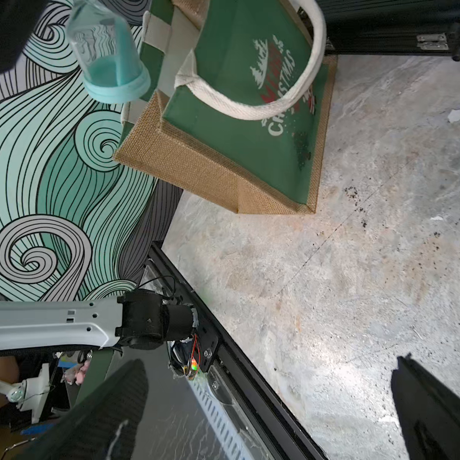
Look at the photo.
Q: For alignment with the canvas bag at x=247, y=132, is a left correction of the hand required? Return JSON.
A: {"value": true}
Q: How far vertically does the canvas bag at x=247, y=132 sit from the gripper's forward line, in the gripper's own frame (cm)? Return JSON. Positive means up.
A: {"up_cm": 4.6}
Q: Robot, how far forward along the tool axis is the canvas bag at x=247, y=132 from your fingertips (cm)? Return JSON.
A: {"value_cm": 25.3}
